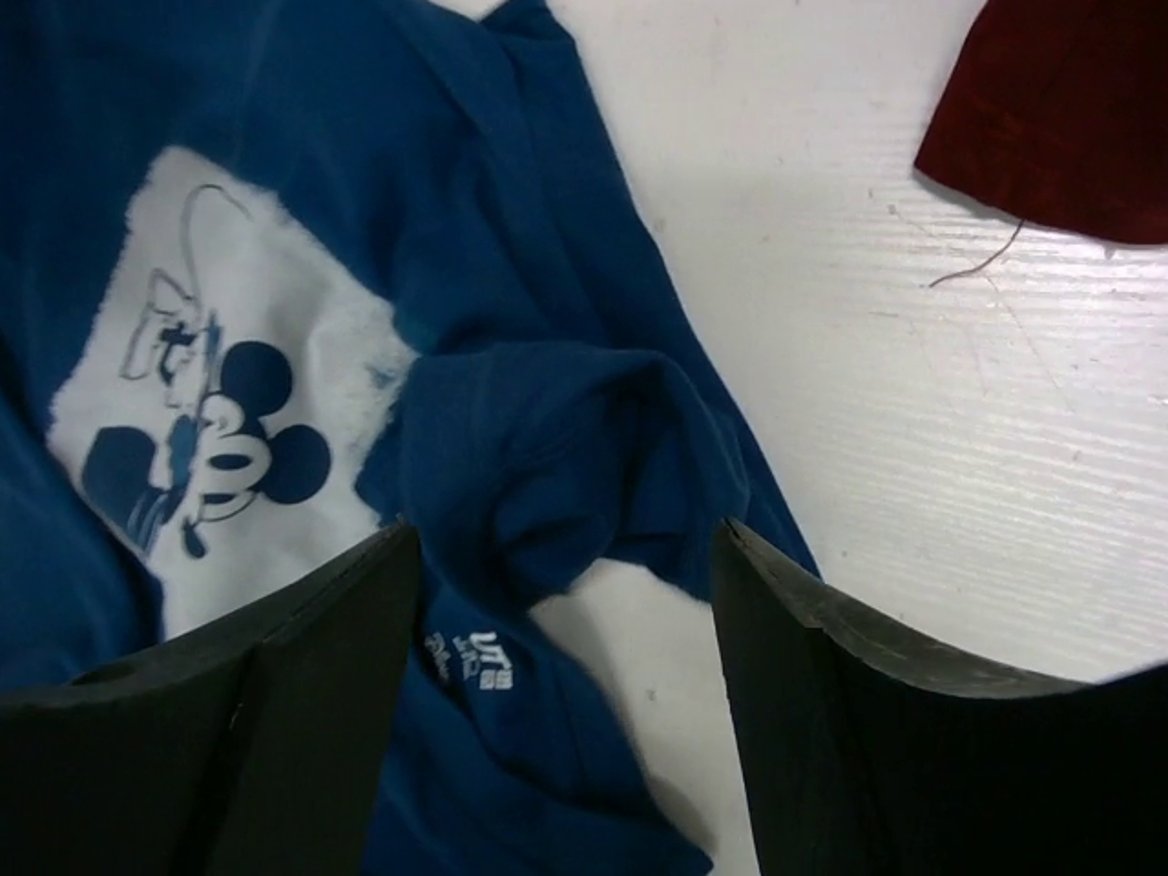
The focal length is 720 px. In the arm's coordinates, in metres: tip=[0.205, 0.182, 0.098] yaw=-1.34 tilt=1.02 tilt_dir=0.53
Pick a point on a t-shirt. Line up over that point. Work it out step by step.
T-shirt: at (334, 281)
Where the gripper would land: (664, 526)
Error right in the picture ≈ -0.109 m
Error up in the picture ≈ 0.081 m
Picture right, in the arm's axes = (cos(yaw), sin(yaw)) = (cos(-1.34), sin(-1.34)) = (0.229, -0.973)
Picture up, in the arm's axes = (-sin(yaw), cos(yaw)) = (0.973, 0.229)
Move = error right × picture right + error up × picture up = -0.109 × (0.229, -0.973) + 0.081 × (0.973, 0.229) = (0.054, 0.125) m
Goal = tip + move = (0.205, 0.182) + (0.054, 0.125) = (0.259, 0.307) m
Length of the move = √(0.054² + 0.125²) = 0.136 m
Lined up already (within 0.02 m)? 0.136 ≥ 0.02, so no
